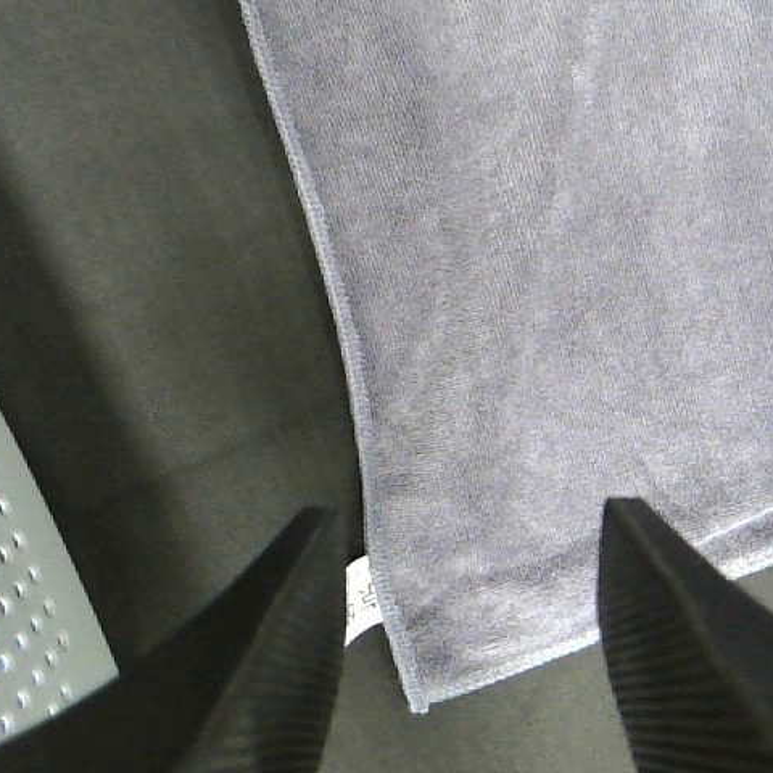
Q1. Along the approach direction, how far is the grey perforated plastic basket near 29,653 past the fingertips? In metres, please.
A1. 0.068 metres

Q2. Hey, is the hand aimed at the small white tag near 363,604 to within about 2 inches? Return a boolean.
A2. false

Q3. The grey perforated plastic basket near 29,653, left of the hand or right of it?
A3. left

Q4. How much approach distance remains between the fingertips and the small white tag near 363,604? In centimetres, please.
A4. 11.8 centimetres

